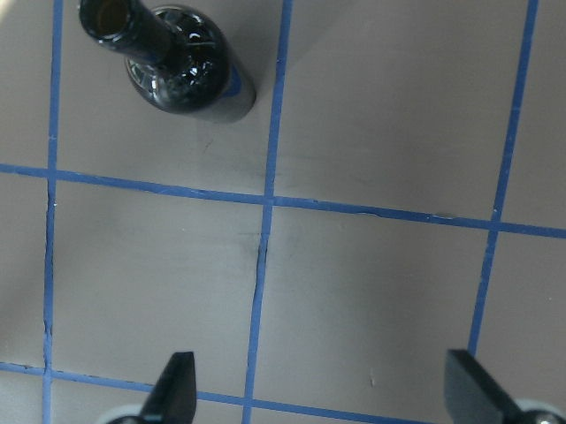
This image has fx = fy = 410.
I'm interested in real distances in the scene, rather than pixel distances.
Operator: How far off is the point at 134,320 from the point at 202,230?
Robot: 133 mm
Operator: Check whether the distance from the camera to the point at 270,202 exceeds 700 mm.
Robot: no
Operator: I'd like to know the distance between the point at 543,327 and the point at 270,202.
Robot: 327 mm
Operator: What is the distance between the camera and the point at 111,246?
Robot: 460 mm
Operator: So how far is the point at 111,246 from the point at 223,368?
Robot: 189 mm
